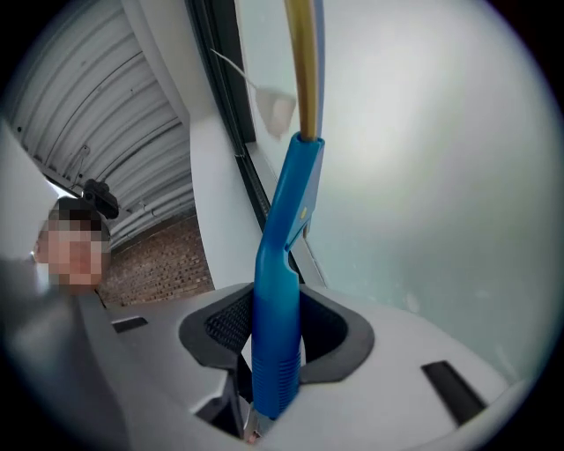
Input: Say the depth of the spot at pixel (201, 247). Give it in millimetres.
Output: 1543 millimetres
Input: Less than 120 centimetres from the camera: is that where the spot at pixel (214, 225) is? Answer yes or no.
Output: Yes
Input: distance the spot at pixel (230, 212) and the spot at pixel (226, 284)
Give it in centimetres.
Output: 27.5 centimetres
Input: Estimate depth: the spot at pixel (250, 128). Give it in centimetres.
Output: 46.0 centimetres
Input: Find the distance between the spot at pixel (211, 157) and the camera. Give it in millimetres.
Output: 604 millimetres
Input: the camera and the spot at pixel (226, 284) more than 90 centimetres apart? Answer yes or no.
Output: No
